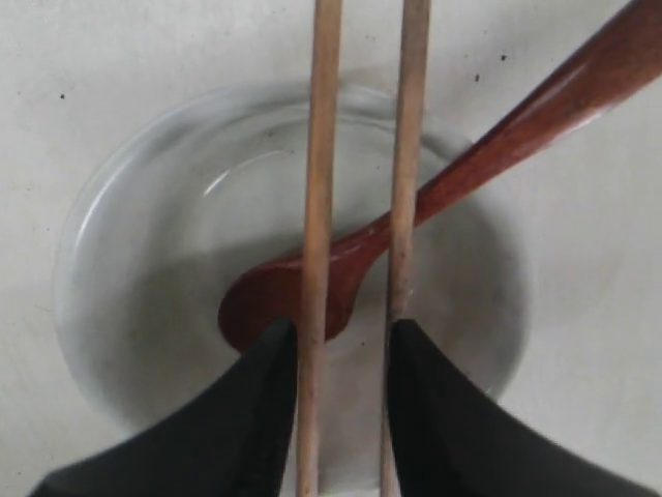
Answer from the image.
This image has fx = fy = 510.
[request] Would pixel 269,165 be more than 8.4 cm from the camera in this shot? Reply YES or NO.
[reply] YES
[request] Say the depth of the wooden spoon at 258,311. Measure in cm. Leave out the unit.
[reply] 17.6
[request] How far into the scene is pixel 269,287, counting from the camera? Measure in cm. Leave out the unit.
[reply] 17.2
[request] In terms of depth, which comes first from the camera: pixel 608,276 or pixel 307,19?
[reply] pixel 307,19
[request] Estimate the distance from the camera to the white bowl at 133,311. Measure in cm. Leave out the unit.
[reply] 15.8
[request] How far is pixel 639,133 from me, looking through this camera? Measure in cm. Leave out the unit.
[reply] 18.0
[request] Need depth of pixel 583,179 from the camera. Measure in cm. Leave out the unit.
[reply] 18.5
